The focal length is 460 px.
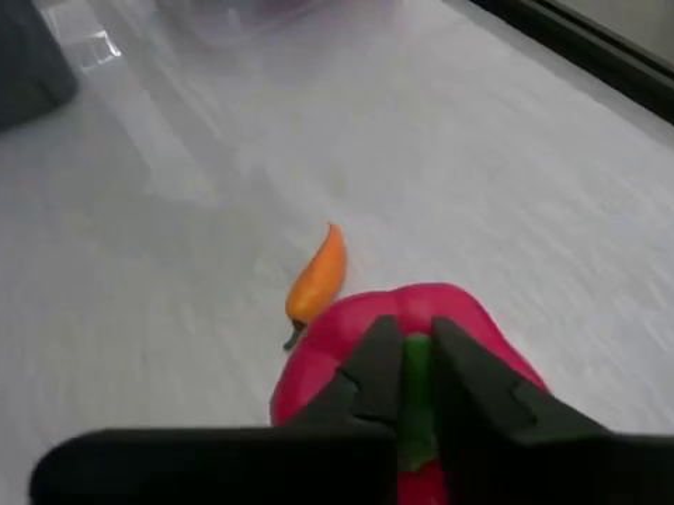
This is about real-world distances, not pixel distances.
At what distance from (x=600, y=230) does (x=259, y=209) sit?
17.1 centimetres

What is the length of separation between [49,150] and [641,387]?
33.2 cm

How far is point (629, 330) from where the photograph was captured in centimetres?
18.3

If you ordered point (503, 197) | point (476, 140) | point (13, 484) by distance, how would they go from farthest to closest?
point (476, 140) → point (503, 197) → point (13, 484)

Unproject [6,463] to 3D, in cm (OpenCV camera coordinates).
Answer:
(-12.8, 8.2, 18.6)

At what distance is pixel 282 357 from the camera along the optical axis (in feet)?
0.642

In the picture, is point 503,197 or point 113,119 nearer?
point 503,197

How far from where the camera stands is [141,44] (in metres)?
0.334

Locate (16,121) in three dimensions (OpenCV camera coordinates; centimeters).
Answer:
(-19.3, -7.9, 29.1)

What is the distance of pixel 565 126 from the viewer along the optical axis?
249 mm

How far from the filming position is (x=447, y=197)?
232 millimetres

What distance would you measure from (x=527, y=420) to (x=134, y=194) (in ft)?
0.805

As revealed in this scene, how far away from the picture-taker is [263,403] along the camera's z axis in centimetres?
18.6

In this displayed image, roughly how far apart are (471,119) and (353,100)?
0.073 m

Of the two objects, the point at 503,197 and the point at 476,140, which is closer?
the point at 503,197

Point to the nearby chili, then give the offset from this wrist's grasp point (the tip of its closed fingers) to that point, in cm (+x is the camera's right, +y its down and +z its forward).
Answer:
(316, 275), offset (-2.9, -0.9, 9.5)

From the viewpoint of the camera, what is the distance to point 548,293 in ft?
0.644

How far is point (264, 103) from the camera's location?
286 mm
